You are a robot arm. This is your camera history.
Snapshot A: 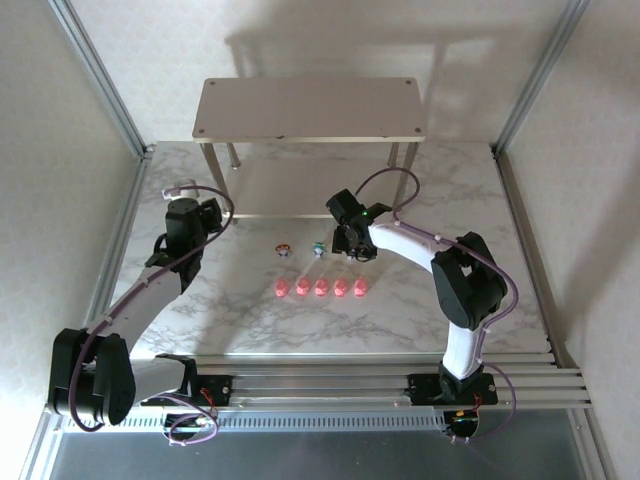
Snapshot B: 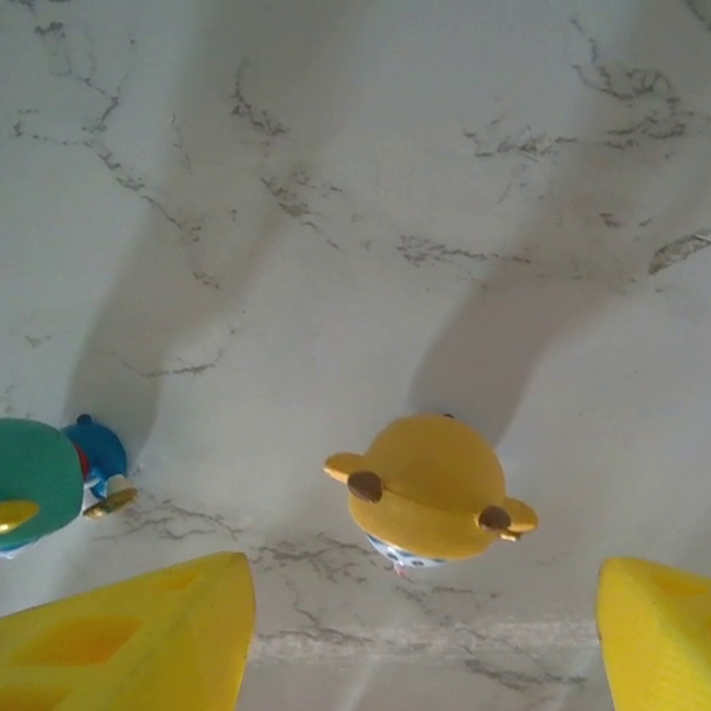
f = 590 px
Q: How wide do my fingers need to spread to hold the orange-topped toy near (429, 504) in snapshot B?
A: Around 0.029 m, I'd say.
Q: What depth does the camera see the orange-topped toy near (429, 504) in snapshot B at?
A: 0.099 m from the camera.
